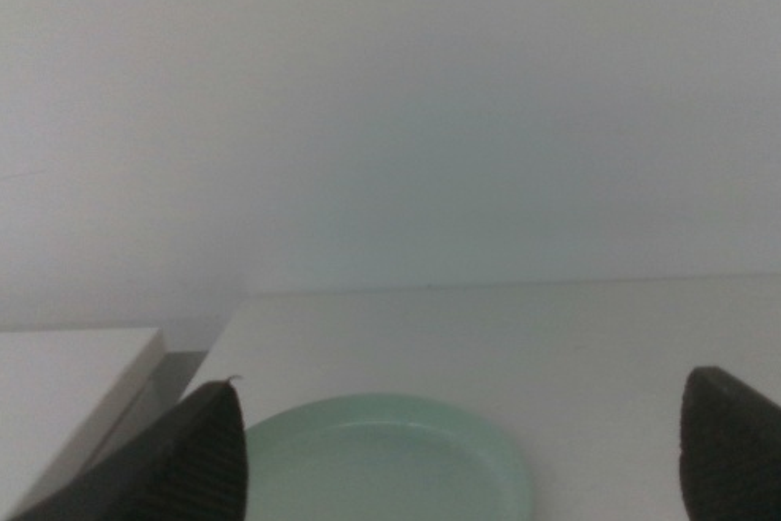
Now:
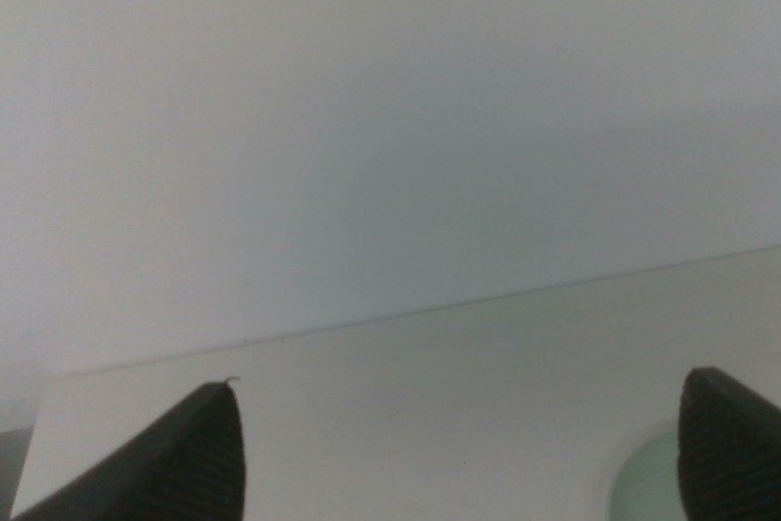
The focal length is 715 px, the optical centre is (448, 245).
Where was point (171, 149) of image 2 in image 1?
[390, 50]
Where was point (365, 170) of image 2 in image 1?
[565, 96]
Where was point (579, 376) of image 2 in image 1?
out of view
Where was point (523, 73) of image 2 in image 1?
[741, 6]
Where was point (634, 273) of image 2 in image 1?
out of view
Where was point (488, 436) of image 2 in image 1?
[674, 372]
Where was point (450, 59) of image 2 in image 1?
out of view
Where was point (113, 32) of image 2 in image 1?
out of view
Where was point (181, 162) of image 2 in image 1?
[395, 65]
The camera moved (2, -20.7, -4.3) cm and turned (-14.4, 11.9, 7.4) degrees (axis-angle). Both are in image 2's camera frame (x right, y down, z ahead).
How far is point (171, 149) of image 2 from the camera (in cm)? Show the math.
In image 1: (390, 50)
Lens distortion: small
Corrected for the turn = (390, 50) rotated by (14.4, -11.9, -7.4) degrees = (178, -156)
Shift in y = -156 - 149 = -305 px
Pixels from centre = -156 - 245 = -401 px
Depth = (focal length * move down - pixels from centre * move ahead) / shift = (715 * (-20.7) - (-401) * (-4.3)) / (-305) = (-14800.5 - 1724.3) / (-305) = -16524.8 / (-305) = 54.2 cm
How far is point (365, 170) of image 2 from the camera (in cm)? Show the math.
In image 1: (565, 96)
Lens distortion: small
Corrected for the turn = (565, 96) rotated by (14.4, -11.9, -7.4) degrees = (385, -109)
Shift in y = -109 - 170 = -279 px
Pixels from centre = -109 - 245 = -354 px
Depth = (focal length * move down - pixels from centre * move ahead) / shift = (715 * (-20.7) - (-354) * (-4.3)) / (-279) = (-14800.5 - 1522.2) / (-279) = -16322.7 / (-279) = 58.5 cm
